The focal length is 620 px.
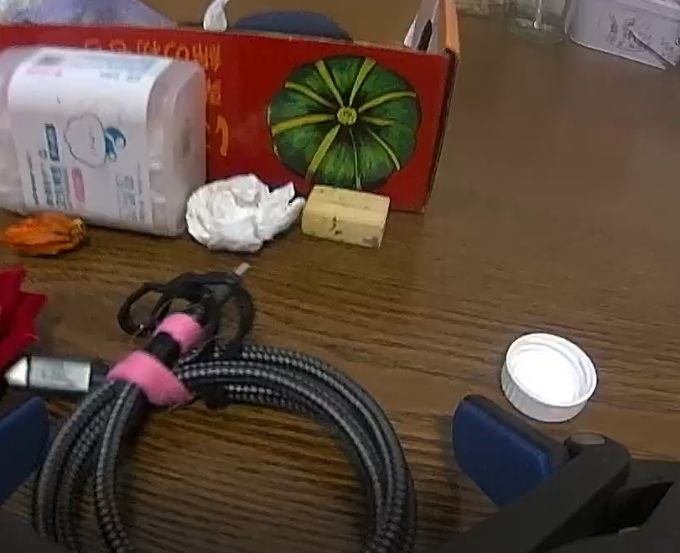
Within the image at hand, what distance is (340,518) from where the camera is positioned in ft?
0.496

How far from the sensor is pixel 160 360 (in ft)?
0.520

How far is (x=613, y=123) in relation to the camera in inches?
15.03

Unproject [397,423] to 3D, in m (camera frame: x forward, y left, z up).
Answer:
(0.177, -0.017, -0.042)

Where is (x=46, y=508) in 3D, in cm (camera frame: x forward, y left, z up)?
(11.7, 6.1, -5.1)

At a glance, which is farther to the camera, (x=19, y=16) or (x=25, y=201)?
(x=19, y=16)

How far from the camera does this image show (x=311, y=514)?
0.496ft

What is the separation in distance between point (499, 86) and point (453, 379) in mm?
278

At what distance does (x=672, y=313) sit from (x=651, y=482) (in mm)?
172

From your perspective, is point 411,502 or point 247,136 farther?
point 247,136

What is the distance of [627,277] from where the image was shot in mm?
245

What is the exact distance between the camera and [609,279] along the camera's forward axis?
0.242 m

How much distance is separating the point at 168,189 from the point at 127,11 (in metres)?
0.252

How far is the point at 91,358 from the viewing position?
0.182 meters

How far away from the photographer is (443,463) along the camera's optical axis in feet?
0.551

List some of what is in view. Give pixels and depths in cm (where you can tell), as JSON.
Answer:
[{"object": "coiled braided cable", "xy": [227, 426]}, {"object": "white bottle cap", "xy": [550, 376], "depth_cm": 18.4}]

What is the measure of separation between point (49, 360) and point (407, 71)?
0.159 m

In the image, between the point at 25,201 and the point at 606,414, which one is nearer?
the point at 606,414
